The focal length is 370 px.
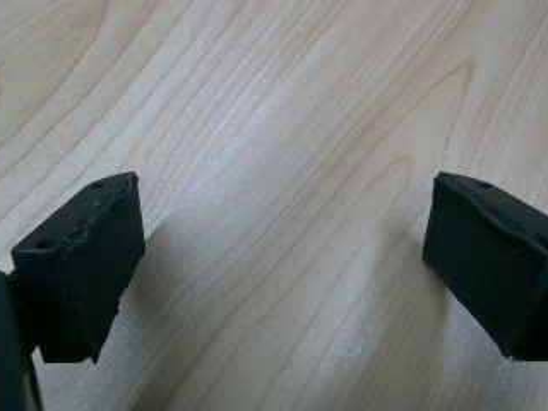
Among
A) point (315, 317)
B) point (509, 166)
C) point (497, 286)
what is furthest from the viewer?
point (509, 166)

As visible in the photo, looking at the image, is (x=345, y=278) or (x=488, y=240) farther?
(x=345, y=278)

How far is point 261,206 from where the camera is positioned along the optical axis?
0.109m

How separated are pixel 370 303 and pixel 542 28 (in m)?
0.128

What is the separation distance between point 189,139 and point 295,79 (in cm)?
4.3

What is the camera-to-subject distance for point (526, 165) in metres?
0.119

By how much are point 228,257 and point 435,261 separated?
0.054 meters

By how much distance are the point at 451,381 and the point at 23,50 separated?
17.0 centimetres

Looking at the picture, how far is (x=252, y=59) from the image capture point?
13.2cm

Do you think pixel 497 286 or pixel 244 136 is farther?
pixel 244 136

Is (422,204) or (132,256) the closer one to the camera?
(132,256)

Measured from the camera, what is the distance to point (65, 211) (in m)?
0.073

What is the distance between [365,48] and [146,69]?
0.258 feet

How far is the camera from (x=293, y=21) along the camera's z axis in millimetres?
140

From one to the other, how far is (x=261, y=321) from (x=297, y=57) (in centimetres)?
9.1

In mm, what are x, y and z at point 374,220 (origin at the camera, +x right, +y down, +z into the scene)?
(29, 4, 109)

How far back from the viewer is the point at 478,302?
79mm

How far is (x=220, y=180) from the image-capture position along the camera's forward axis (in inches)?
4.40

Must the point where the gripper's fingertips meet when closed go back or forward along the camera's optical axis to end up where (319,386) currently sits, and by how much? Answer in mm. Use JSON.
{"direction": "back", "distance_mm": 21}

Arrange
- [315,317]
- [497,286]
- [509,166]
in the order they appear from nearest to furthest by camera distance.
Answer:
[497,286] → [315,317] → [509,166]

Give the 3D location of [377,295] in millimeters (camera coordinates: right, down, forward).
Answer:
(28, 24, 101)

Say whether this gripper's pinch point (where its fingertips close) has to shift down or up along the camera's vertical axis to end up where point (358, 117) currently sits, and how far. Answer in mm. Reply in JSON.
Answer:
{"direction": "up", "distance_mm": 31}

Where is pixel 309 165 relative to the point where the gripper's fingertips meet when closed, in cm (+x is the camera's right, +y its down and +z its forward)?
(0.5, -1.4, 0.3)

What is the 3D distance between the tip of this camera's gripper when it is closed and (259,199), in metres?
0.011

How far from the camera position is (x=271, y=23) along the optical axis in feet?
0.457

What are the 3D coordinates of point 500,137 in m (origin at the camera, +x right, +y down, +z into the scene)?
(0.073, -0.022, 0.123)

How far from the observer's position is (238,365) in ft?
0.302
